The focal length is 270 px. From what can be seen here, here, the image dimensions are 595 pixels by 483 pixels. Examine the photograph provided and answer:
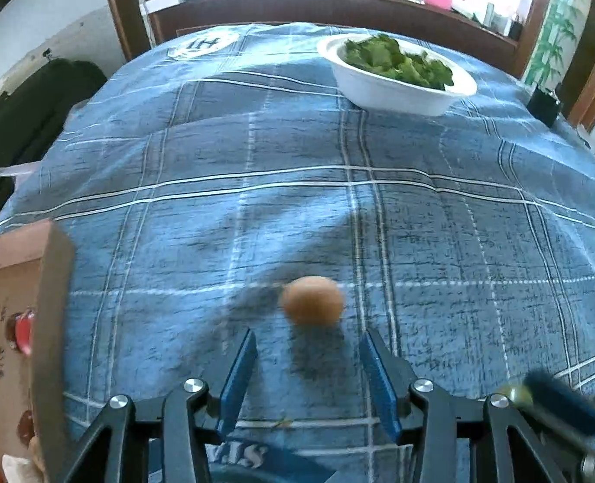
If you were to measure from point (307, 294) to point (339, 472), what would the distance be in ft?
0.286

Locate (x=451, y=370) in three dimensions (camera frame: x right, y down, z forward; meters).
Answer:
(0.079, 0.065, 0.109)

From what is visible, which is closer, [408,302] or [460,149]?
[408,302]

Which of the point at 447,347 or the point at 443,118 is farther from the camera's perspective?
the point at 443,118

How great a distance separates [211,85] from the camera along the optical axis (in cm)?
22.5

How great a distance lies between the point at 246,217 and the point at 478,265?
148mm

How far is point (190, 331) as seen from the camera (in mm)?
125

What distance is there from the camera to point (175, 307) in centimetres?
13.2

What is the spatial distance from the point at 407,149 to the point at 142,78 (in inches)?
14.93

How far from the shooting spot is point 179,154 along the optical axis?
18.9 centimetres

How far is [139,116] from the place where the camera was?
0.208 meters

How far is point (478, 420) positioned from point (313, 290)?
0.084 meters

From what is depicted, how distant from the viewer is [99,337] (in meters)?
0.121

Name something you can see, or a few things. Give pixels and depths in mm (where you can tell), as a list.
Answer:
- cardboard box (52, 275)
- brown oval fruit (311, 299): 113 mm
- blue checked cloth (441, 241): 149 mm

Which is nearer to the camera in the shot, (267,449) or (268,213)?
(267,449)

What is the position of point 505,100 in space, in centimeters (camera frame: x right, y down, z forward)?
(31.4, -23.0, 27.4)

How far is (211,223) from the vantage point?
0.522 ft

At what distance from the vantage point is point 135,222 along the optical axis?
0.163 meters
